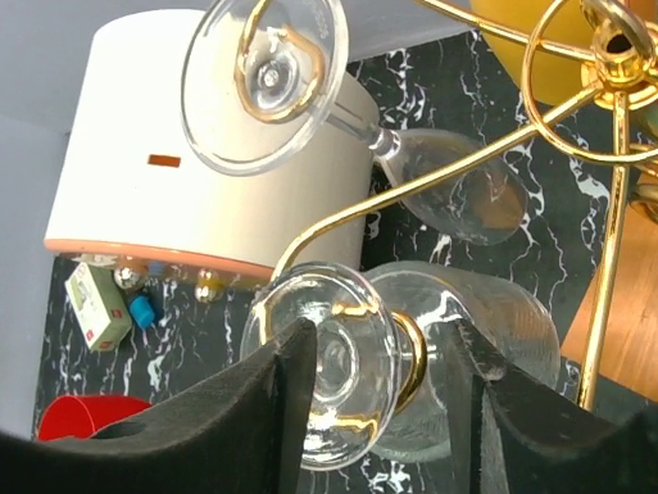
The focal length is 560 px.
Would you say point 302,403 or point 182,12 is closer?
point 302,403

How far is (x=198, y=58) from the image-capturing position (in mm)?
202

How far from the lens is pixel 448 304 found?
0.545 feet

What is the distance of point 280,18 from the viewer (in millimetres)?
185

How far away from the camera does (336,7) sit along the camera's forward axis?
0.538 ft

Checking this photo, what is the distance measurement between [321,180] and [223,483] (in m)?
0.35

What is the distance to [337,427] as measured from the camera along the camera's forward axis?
142 millimetres

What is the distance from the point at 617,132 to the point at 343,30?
82mm

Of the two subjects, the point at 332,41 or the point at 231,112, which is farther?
the point at 231,112

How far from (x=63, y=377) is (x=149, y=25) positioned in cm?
59.1

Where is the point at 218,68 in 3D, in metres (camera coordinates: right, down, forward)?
(-0.037, -0.060, 0.197)

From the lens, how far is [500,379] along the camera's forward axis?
0.09 metres

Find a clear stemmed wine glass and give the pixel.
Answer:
(339, 358)

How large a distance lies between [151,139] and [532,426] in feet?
1.16

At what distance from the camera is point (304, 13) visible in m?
0.18

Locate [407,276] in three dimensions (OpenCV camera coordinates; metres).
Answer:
(0.024, 0.009, 0.170)

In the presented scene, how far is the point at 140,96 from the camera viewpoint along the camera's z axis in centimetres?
39.5

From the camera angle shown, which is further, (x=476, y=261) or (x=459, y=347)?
(x=476, y=261)
